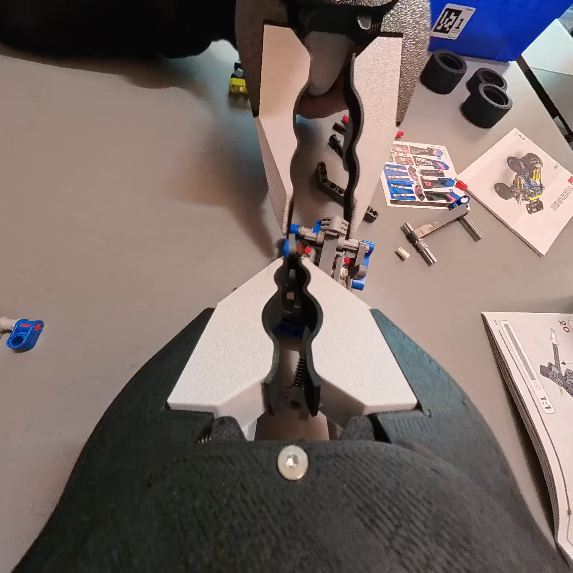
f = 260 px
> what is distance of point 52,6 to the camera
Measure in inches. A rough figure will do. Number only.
7
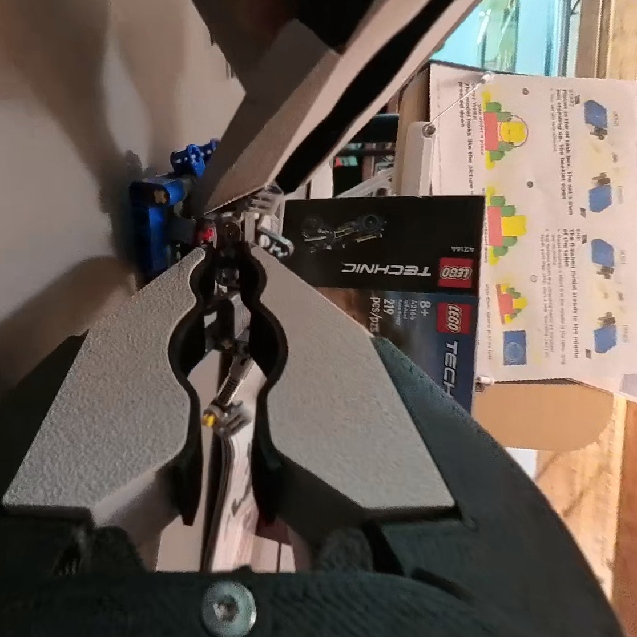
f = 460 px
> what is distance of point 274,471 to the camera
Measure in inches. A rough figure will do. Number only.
3
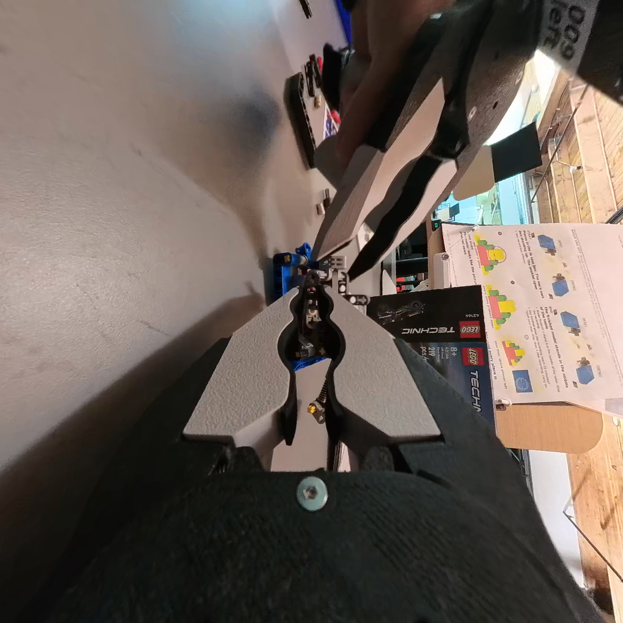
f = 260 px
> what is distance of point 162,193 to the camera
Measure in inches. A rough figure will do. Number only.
4
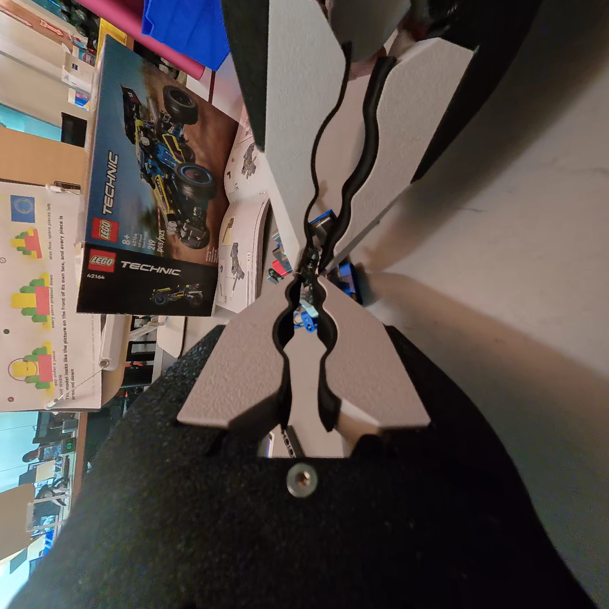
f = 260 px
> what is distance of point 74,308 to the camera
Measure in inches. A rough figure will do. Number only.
13
